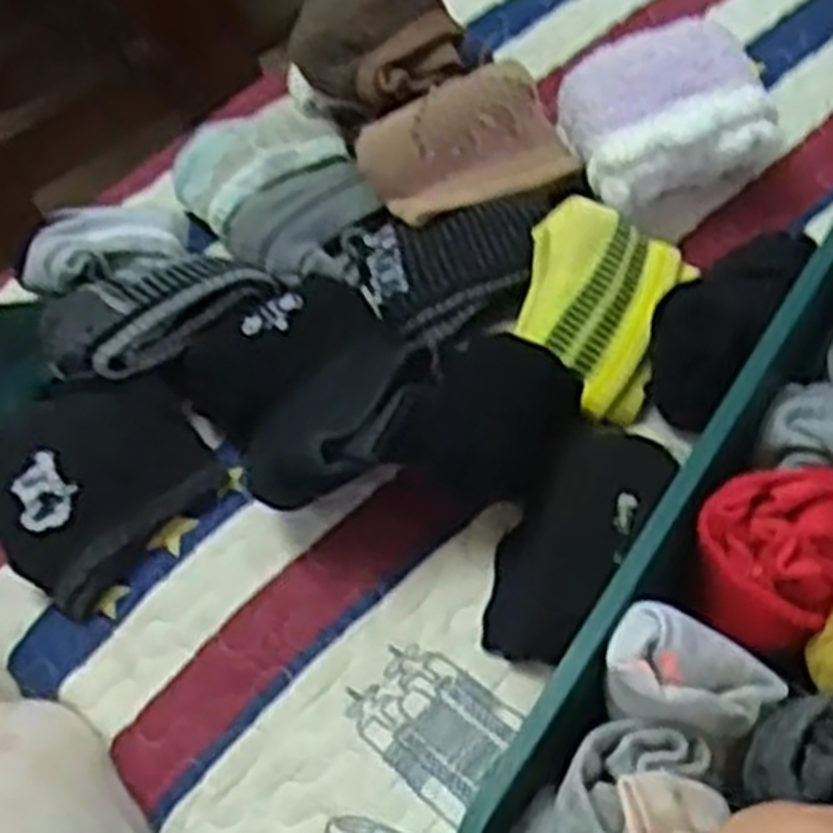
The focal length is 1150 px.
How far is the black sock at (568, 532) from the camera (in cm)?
45.2
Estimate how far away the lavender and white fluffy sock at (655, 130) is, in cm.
56.4
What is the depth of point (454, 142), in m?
0.533
